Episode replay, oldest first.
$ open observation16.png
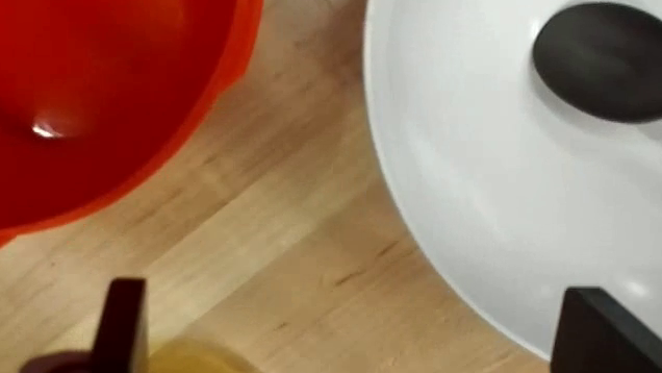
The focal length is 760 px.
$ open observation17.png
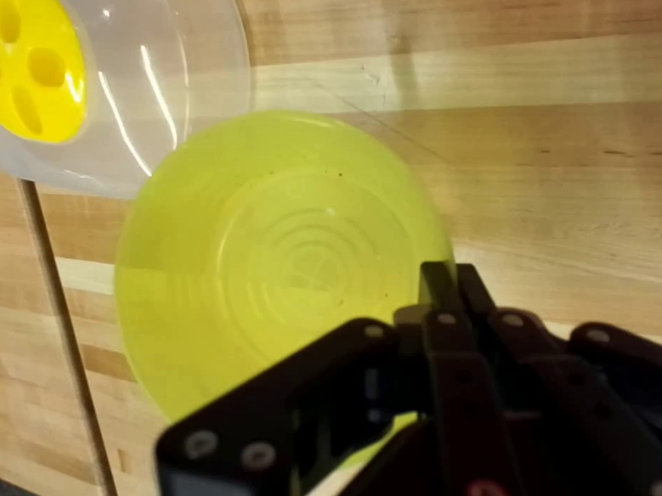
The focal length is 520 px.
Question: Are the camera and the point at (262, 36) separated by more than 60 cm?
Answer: no

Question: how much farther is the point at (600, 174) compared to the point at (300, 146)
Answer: about 3.2 cm

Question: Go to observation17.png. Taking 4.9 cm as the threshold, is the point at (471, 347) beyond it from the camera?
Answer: yes

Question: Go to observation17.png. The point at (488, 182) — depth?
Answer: about 24.6 cm

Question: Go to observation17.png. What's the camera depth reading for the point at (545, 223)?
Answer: about 23.9 cm

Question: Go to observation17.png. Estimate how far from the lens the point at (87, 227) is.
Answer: about 40.1 cm

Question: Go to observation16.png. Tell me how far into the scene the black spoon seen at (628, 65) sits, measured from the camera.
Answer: about 25.3 cm

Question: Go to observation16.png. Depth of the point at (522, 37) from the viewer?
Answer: about 26.1 cm

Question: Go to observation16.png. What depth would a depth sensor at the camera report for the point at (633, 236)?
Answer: about 25.4 cm

